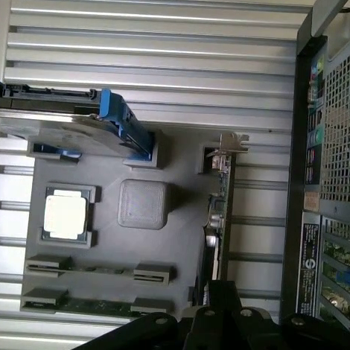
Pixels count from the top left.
1. Depth reading at the grey moulded tray at pixel <105, 252>?
about 31.9 cm
2. What's the camera depth reading for the spot at <53, 92>?
about 17.5 cm
3. What's farther from the viewpoint: the spot at <207, 23> or the spot at <124, 132>?
the spot at <207, 23>
4. How far does the camera sit from the spot at <91, 155>?
about 32.7 cm
5. The spot at <233, 257> — depth?
about 31.3 cm
6. depth from camera for the spot at <36, 339>
about 32.8 cm
7. What depth would a depth sensor at the camera report for the spot at <289, 185>?
about 29.4 cm
